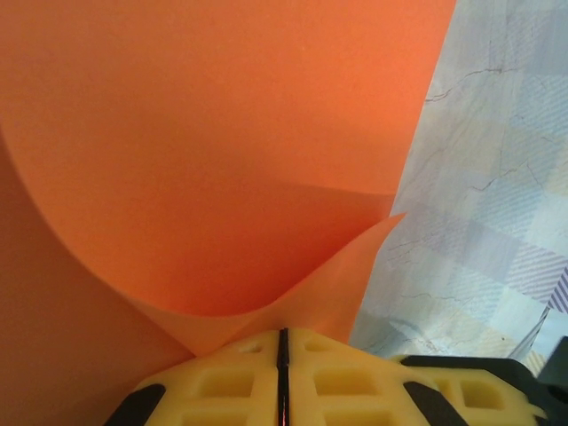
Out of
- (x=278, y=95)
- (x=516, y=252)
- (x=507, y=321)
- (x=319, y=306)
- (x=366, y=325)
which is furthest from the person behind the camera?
(x=507, y=321)

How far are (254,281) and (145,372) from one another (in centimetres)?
2.8

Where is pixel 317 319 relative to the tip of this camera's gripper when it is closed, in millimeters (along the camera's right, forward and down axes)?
(10, 7, -5)

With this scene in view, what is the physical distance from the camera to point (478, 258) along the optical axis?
191mm

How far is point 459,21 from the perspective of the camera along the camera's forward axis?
0.310 feet

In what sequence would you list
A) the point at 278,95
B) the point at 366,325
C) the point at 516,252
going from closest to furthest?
the point at 278,95 < the point at 366,325 < the point at 516,252

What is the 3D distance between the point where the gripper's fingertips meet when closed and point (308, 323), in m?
0.010

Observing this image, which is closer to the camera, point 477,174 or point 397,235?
point 397,235

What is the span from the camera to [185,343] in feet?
0.229

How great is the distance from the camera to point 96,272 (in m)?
0.053

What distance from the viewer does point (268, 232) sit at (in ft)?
0.243

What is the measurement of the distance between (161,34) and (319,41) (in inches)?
1.20

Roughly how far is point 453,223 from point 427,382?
10.0 centimetres

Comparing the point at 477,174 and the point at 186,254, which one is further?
the point at 477,174

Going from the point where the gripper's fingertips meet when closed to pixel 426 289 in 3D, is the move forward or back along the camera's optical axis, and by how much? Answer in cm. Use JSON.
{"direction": "forward", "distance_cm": 6.2}

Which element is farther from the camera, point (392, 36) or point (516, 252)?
point (516, 252)

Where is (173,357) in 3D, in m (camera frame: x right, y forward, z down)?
(-0.021, 0.069, 0.029)

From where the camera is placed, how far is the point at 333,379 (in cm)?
7.0

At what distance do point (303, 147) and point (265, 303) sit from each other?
3.7cm

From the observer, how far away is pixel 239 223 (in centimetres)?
6.8

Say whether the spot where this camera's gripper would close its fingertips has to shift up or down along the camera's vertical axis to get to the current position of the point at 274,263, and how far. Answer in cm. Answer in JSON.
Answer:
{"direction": "up", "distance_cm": 2.4}

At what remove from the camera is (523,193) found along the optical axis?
0.202 metres

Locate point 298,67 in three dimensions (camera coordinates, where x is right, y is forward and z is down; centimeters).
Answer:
(0.4, 6.3, -2.7)

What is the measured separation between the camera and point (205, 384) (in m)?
0.068

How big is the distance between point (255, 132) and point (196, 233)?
0.82 inches

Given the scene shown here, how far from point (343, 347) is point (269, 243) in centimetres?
2.8

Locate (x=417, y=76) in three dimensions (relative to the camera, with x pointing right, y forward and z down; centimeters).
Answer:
(3.6, 8.9, -3.5)
